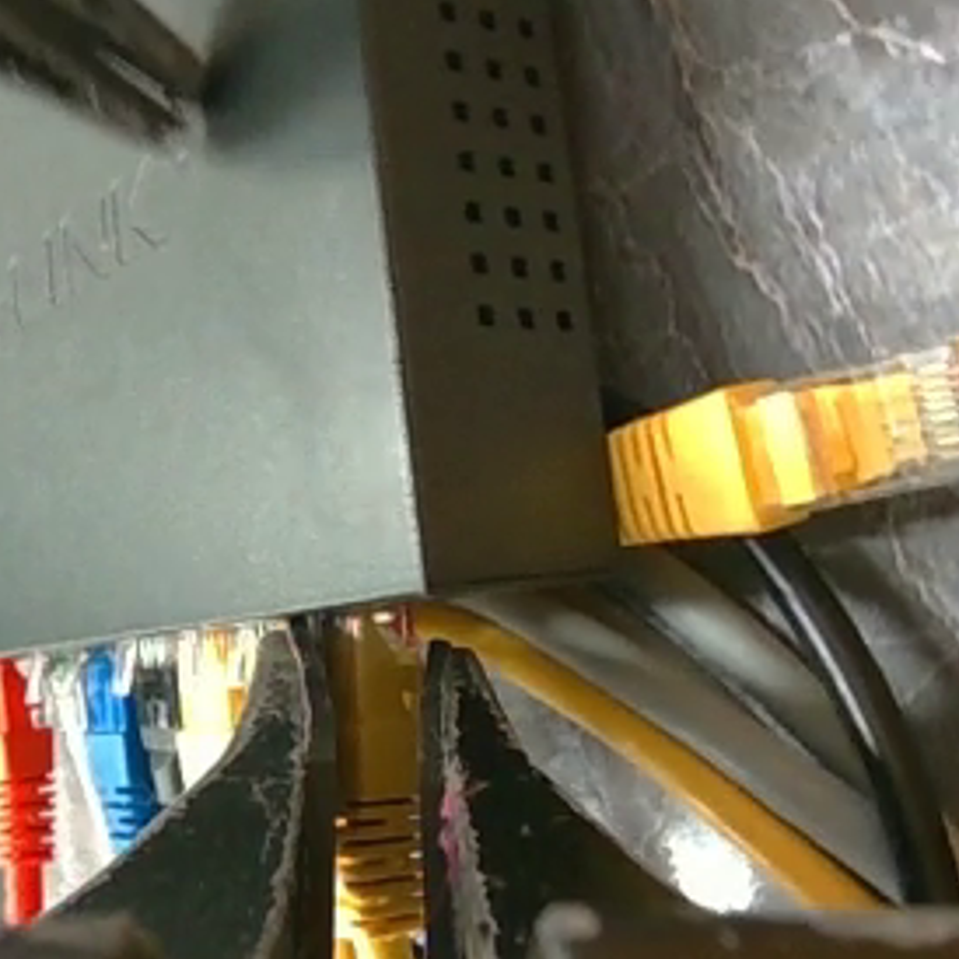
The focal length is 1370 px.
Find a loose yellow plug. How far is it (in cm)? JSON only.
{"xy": [820, 432], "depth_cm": 12.1}
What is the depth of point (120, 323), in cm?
16.7
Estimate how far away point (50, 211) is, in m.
0.181
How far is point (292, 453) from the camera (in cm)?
13.8
